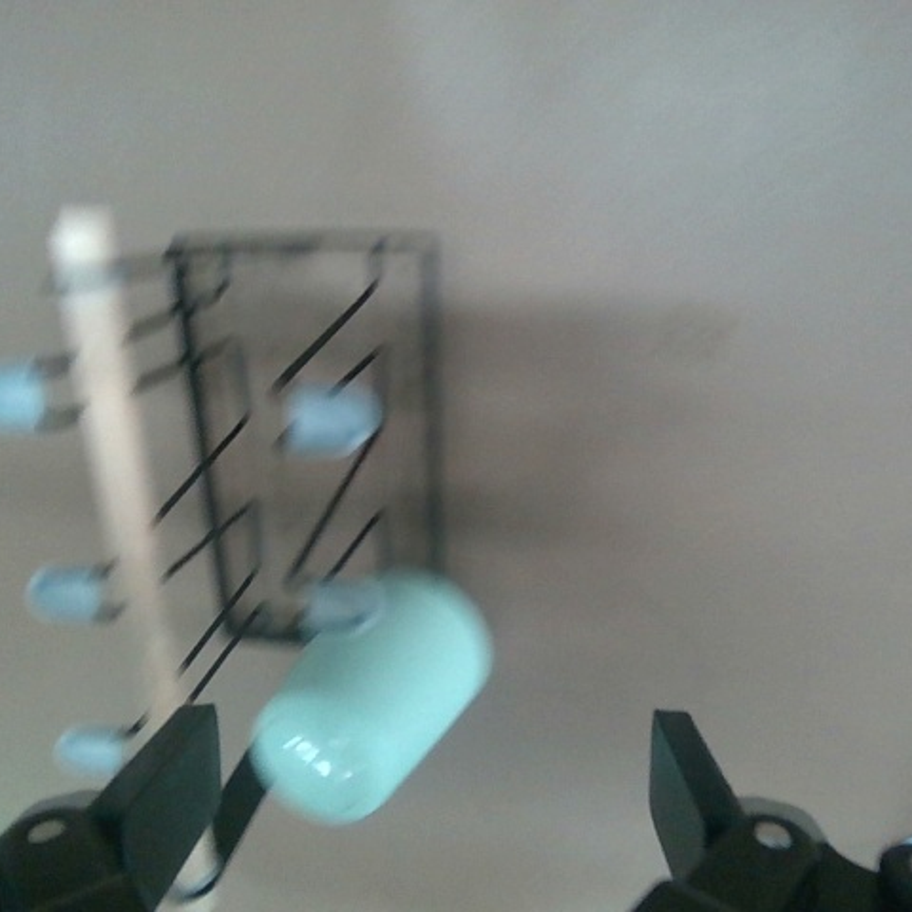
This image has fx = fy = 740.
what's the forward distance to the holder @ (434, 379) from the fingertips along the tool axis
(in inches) about 8.7 inches
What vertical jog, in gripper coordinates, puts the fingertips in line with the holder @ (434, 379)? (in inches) 3.0 inches up
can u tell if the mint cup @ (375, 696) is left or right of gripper left
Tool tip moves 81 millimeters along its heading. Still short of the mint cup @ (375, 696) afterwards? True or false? true
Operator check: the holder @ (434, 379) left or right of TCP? left
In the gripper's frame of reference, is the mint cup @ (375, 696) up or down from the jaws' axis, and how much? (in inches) 1.6 inches down
